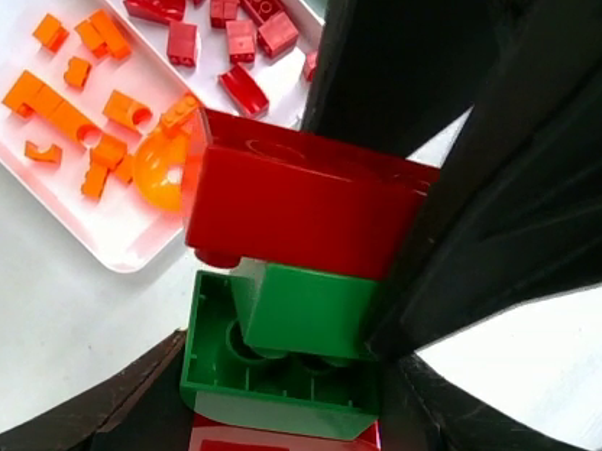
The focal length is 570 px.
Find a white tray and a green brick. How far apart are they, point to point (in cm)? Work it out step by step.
White tray: pixel (280, 78), depth ~ 34.7 cm
Green brick: pixel (293, 310), depth ~ 11.4 cm
Offset across the image ~ 13.1 cm
Depth offset = 34.7 - 11.4 = 23.3 cm
Distance = sqrt(offset across the image**2 + depth offset**2) = sqrt(13.1**2 + 23.3**2) = 26.7 cm
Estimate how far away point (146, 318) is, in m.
0.348
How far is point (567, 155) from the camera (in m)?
0.081
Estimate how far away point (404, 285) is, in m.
0.101
